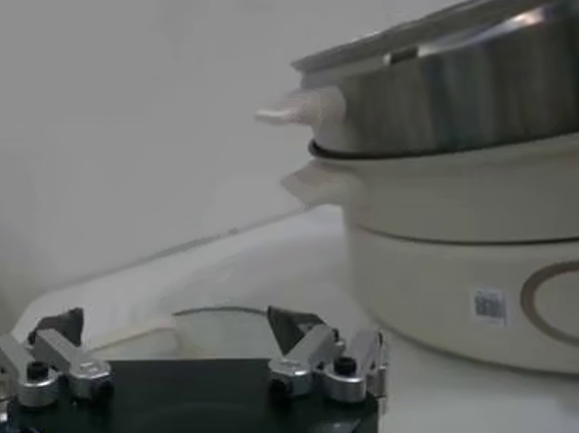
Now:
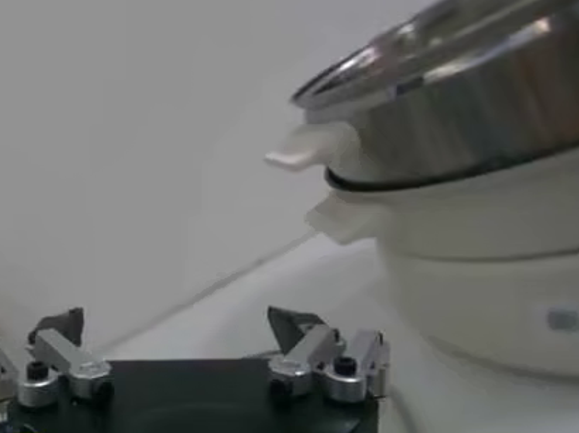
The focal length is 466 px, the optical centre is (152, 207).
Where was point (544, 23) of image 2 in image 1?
[540, 11]
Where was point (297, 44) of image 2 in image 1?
[317, 24]
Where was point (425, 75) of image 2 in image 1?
[420, 47]
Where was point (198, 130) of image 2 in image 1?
[202, 89]
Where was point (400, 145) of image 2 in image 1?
[382, 116]
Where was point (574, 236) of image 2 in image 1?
[519, 228]
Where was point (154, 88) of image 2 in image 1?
[167, 37]
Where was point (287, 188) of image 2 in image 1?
[276, 165]
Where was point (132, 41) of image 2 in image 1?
out of view
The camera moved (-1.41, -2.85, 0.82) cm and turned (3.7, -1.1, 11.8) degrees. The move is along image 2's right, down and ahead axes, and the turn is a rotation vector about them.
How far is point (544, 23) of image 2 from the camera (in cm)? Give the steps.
In image 1: (540, 11)
Lens distortion: small
Without the rotation = (540, 11) rotated by (-3.7, 1.1, -11.8) degrees = (499, -31)
Disparity in y = -31 − 23 = -54 px
Pixels from centre = -31 − 207 = -238 px
Depth = (focal length × move down − pixels from centre × move ahead) ÷ disparity = (466 × (-2.85) − (-238) × 0.82) ÷ (-54) = (-1328.1 − (-195.16)) ÷ (-54) = -1132.94 ÷ (-54) = 21.0 cm
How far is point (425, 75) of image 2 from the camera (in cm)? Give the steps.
In image 1: (420, 47)
Lens distortion: small
Without the rotation = (420, 47) rotated by (-3.7, 1.1, -11.8) degrees = (390, 27)
Disparity in y = 27 − 75 = -48 px
Pixels from centre = 27 − 207 = -180 px
Depth = (focal length × move down − pixels from centre × move ahead) ÷ disparity = (466 × (-2.85) − (-180) × 0.82) ÷ (-48) = (-1328.1 − (-147.6)) ÷ (-48) = -1180.5 ÷ (-48) = 24.6 cm
